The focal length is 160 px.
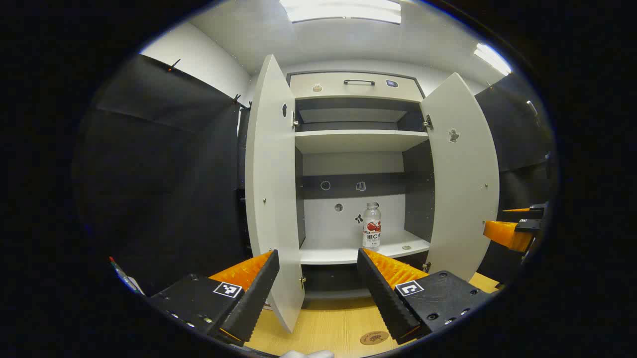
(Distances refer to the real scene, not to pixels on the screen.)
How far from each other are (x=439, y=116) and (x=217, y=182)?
110.5 centimetres

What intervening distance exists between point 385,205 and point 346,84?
594mm

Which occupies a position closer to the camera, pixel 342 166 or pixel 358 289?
pixel 358 289

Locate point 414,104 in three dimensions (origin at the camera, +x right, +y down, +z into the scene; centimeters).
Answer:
(34.7, -33.1, 46.2)

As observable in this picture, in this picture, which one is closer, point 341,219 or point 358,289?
point 358,289

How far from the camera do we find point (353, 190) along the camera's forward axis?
696mm

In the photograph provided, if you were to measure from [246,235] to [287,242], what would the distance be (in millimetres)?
875

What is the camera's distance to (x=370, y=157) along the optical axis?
69.6 cm

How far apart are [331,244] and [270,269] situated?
516 mm

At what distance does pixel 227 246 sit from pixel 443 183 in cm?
115.2

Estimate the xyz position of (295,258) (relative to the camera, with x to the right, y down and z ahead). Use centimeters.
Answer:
(-7.0, 23.0, 38.0)

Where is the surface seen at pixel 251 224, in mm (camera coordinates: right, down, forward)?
(-91, 63, 189)

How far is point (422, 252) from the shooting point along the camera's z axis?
1.538ft

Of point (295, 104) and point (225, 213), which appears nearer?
point (295, 104)

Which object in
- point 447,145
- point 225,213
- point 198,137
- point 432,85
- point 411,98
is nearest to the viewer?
point 447,145

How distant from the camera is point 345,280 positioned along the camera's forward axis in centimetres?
55.8

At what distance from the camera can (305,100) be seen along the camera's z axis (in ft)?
1.52

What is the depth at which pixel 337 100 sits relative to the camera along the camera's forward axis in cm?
47.7

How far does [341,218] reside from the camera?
0.70 meters

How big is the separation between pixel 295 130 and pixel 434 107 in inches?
18.48

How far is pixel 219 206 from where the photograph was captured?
812 mm

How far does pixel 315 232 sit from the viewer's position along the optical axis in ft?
2.29

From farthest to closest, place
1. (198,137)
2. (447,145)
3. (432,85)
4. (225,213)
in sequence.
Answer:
(432,85)
(225,213)
(198,137)
(447,145)
